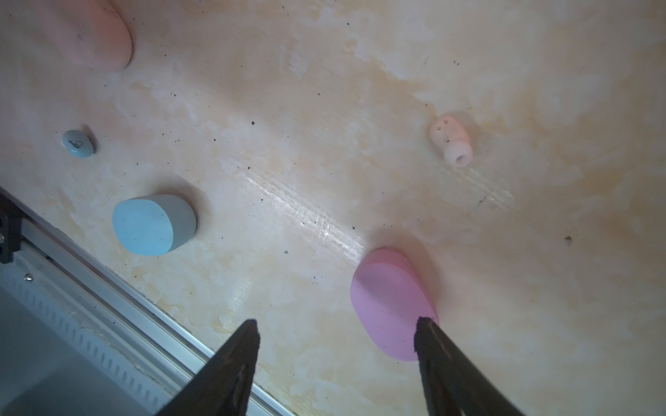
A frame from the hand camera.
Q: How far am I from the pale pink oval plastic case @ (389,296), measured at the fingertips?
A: The pale pink oval plastic case @ (389,296) is 48 millimetres away.
